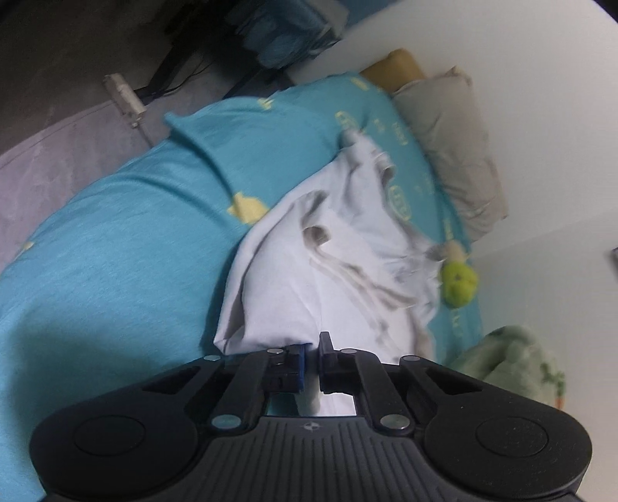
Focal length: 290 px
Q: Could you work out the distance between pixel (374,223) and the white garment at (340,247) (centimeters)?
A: 10.7
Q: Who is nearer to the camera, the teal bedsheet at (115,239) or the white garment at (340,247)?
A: teal bedsheet
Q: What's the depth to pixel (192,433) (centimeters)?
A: 5.3
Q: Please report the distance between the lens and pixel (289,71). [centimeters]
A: 105.8
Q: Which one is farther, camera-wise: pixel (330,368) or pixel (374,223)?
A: pixel (374,223)
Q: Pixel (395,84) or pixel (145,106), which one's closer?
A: pixel (145,106)
